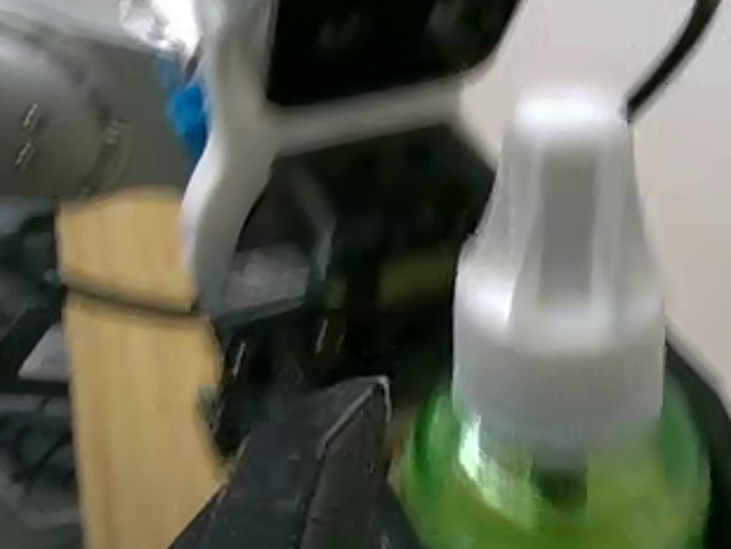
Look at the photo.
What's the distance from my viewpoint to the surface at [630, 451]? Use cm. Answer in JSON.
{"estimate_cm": 11.1}

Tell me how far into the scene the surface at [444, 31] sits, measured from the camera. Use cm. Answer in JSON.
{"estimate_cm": 15.1}

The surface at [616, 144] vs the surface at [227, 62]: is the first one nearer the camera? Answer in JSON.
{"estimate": true}

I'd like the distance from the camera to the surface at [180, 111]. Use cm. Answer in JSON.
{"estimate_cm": 19.9}

